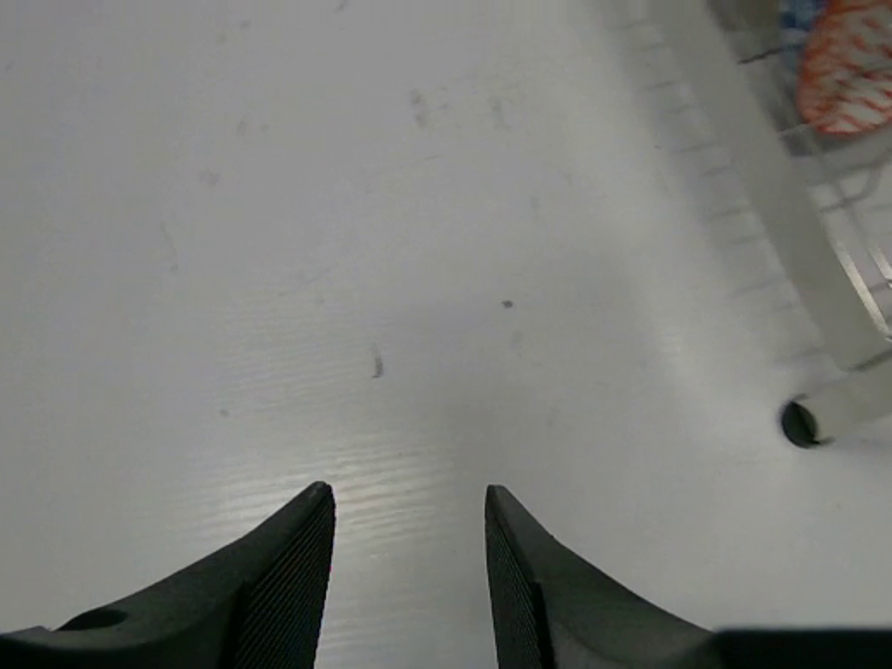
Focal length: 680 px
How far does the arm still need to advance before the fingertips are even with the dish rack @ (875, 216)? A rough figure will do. 8 inches
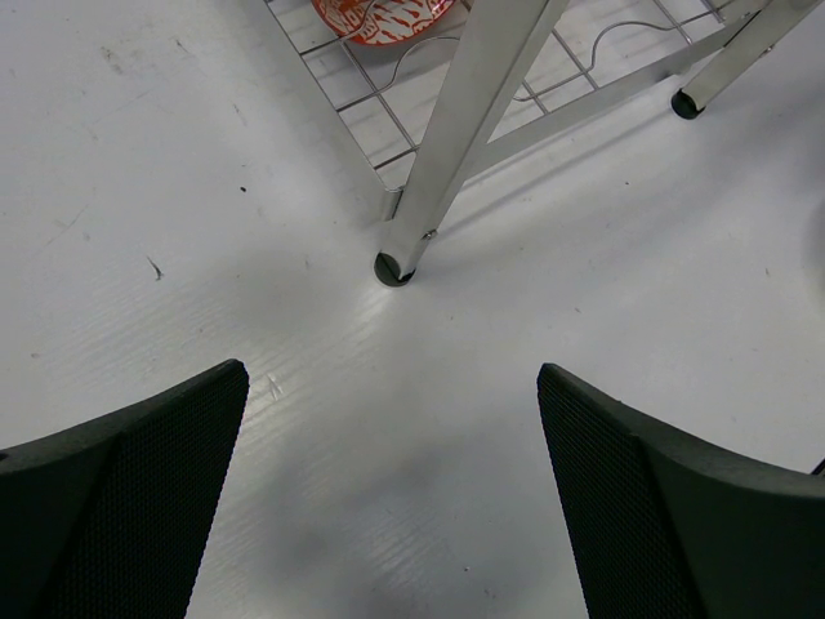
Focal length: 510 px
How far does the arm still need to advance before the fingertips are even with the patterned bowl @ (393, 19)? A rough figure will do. 9 inches
